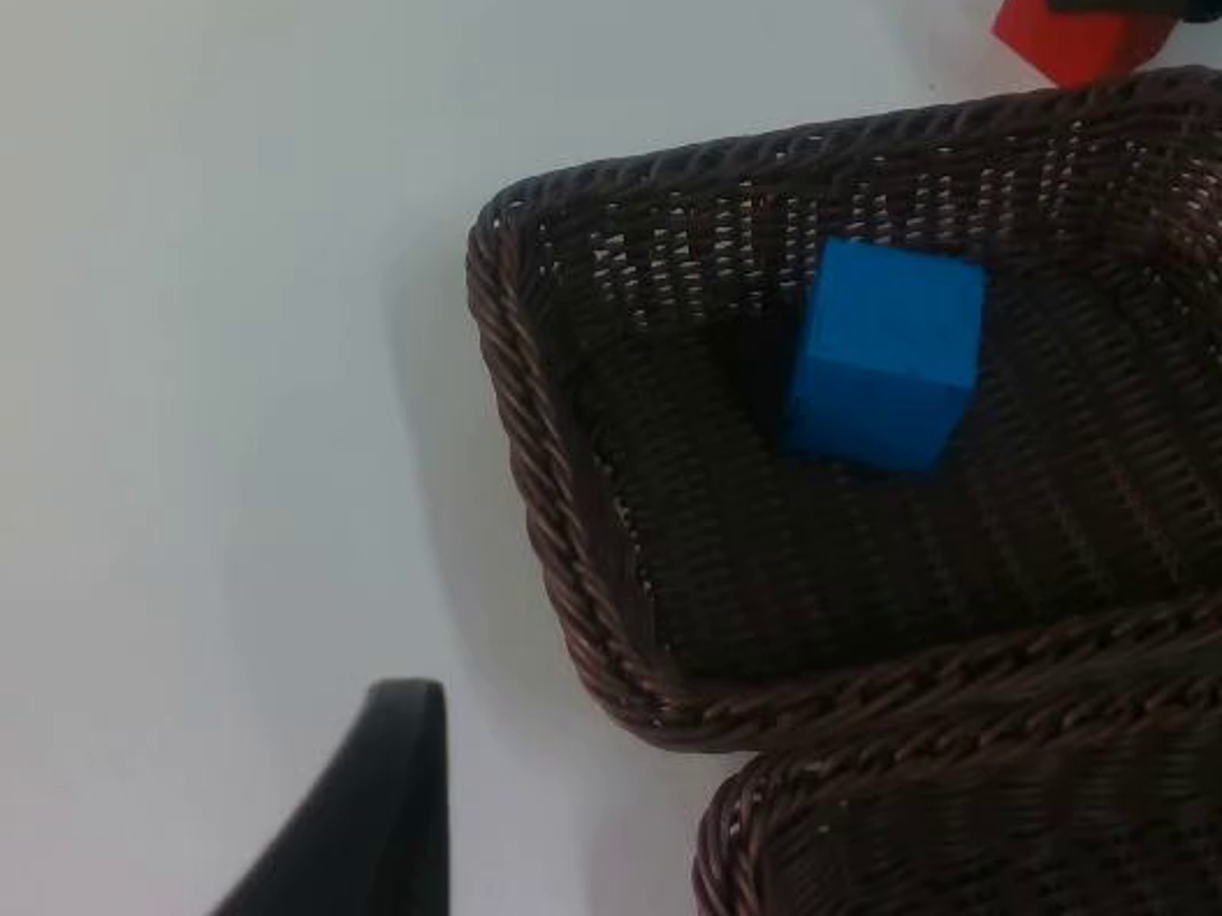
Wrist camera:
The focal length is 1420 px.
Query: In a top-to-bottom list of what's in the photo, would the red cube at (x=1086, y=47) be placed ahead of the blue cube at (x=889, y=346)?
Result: Yes
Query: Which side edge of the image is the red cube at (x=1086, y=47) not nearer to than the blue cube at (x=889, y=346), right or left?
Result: Left
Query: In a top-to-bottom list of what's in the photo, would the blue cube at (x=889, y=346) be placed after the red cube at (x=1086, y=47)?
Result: Yes
